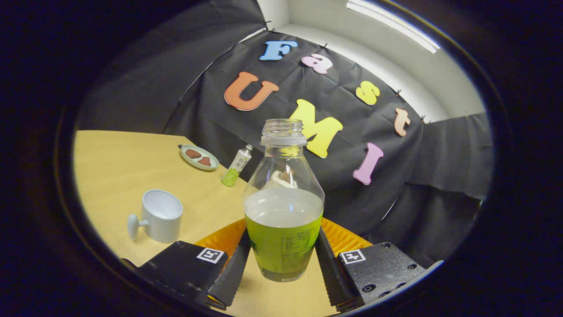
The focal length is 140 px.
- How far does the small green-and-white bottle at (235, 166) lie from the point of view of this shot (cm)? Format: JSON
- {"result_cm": 54.1}
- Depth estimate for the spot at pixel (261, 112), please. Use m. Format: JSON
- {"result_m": 0.782}
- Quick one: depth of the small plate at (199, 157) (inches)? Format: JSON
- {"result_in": 24.2}
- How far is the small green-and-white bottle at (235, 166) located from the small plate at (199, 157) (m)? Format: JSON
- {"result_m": 0.250}
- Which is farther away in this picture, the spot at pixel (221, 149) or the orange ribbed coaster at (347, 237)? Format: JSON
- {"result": "spot at pixel (221, 149)"}
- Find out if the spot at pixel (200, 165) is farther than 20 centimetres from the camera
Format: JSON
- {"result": true}
